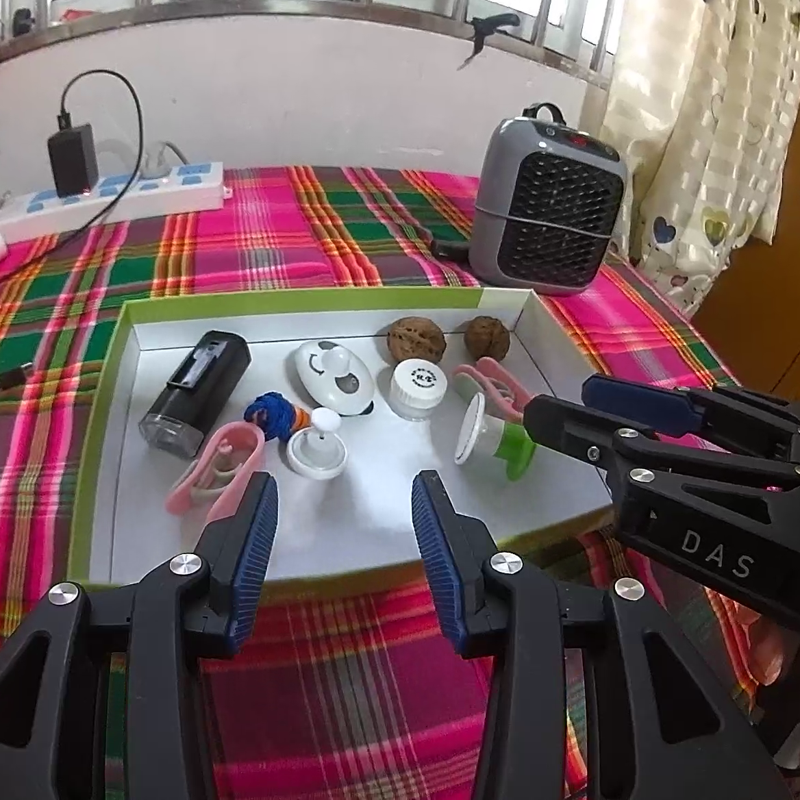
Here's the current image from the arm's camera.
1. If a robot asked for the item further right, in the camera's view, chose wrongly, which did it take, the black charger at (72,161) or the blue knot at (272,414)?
The black charger
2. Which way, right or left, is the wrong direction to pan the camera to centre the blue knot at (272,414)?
Right
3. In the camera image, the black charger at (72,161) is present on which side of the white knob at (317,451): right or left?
Left
